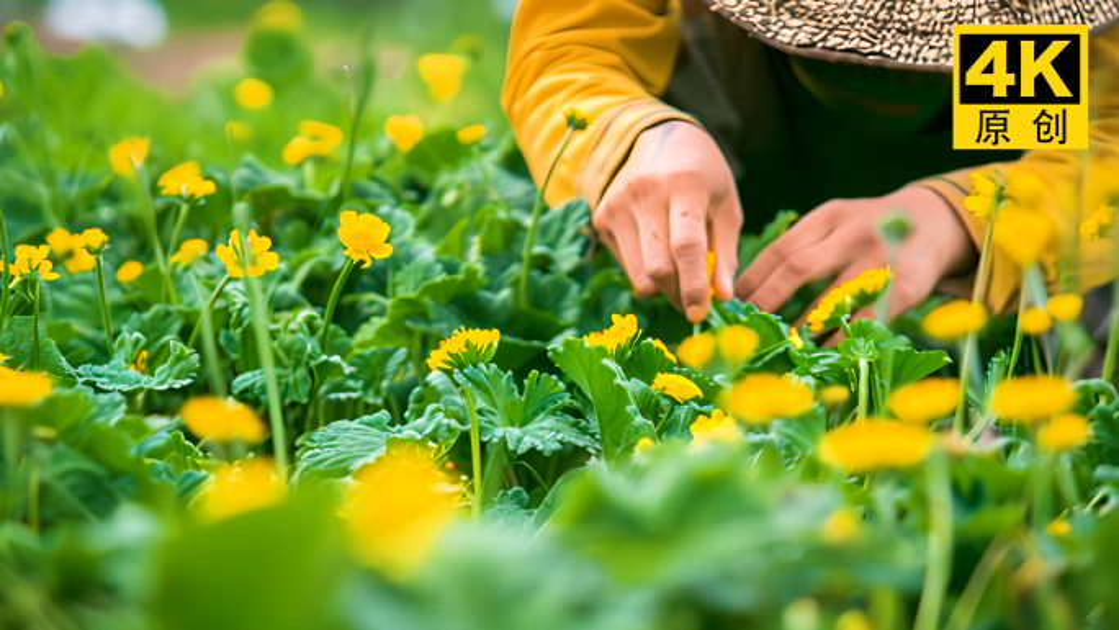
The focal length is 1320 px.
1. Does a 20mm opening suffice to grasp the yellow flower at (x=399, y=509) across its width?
nope
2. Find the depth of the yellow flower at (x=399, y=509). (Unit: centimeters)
50.6cm
